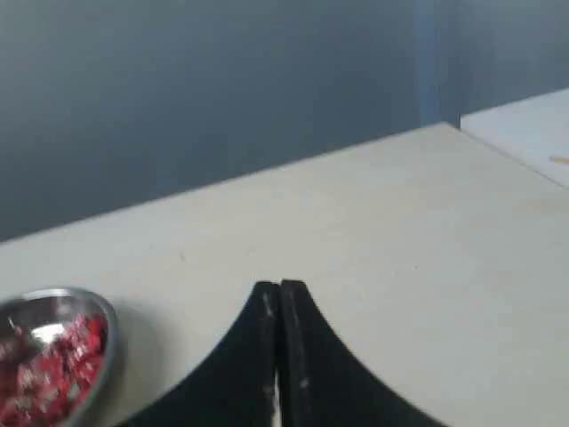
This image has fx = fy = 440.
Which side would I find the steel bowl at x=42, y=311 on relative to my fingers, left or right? left
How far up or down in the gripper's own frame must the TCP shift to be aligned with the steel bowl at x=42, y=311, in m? down by 0.188 m
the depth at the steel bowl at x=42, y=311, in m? about 0.436 m
